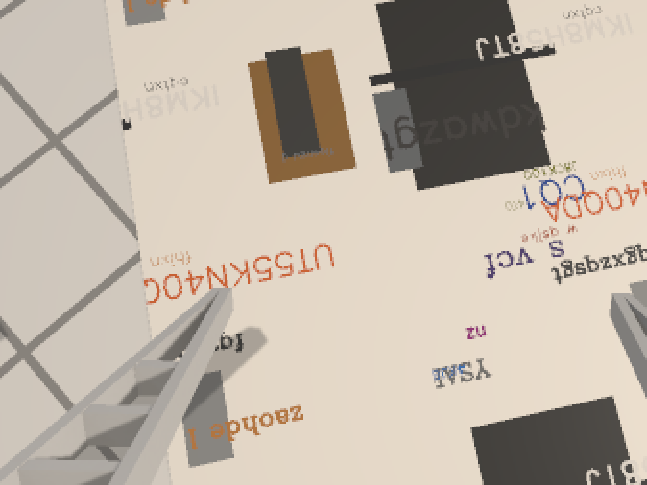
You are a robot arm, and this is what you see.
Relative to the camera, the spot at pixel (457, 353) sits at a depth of 221 millimetres.
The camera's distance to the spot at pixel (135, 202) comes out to 234 millimetres.
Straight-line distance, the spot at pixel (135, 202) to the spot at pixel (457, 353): 105 millimetres.
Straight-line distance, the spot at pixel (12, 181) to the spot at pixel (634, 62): 196 millimetres.
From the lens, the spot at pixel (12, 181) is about 237 millimetres away.
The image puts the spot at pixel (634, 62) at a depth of 235 millimetres.
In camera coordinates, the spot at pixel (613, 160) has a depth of 229 millimetres.
